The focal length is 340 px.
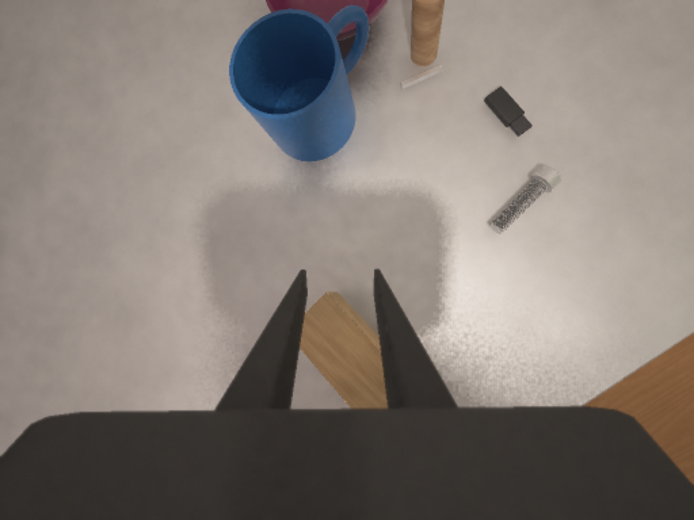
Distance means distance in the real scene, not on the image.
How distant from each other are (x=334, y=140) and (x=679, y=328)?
29.2 centimetres

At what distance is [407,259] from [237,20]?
28.1 cm

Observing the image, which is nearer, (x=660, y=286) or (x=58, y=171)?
(x=660, y=286)

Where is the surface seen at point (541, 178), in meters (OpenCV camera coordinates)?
(0.145, -0.061, 0.256)

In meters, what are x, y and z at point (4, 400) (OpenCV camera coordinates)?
(-0.334, 0.137, 0.335)

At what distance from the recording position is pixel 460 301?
0.898ft

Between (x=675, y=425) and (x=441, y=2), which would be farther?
(x=675, y=425)

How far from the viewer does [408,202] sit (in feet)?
0.943

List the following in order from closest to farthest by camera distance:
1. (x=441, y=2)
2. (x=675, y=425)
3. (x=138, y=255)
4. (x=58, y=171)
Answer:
(x=441, y=2)
(x=138, y=255)
(x=58, y=171)
(x=675, y=425)

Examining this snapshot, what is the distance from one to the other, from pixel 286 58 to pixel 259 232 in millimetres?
144

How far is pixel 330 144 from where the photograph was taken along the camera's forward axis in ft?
0.927

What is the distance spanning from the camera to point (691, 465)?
75.0cm

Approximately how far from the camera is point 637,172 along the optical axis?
261 millimetres

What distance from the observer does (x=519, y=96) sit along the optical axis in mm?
280

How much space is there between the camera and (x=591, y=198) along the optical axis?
0.265 m

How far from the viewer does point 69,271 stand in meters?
0.336

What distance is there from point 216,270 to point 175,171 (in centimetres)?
10.5
